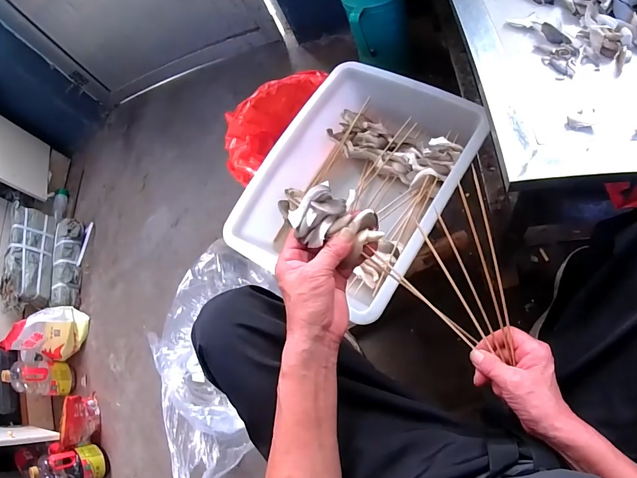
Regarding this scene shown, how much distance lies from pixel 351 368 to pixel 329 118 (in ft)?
1.377

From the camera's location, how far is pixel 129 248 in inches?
43.26

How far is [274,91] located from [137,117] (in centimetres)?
79.9

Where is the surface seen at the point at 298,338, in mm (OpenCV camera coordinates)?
(-20, 91, 359)

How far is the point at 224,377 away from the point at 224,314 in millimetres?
67

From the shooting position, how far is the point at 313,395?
1.141ft

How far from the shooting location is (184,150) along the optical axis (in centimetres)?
114.9

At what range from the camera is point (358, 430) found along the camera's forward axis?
14.92 inches

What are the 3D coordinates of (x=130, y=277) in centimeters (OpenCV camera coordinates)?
(-55.8, 8.9, 105.9)

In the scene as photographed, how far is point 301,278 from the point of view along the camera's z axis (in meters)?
0.368

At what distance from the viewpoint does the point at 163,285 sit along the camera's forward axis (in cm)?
100.6

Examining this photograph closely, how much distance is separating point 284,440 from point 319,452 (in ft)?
0.116

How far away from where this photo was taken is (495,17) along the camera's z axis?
1.277ft

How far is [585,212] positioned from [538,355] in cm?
56.6

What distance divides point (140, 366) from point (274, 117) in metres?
0.724

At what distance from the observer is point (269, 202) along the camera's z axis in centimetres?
62.7

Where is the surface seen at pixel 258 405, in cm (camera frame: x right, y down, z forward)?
(-7.0, 17.1, 38.6)

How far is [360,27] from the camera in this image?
0.806 meters
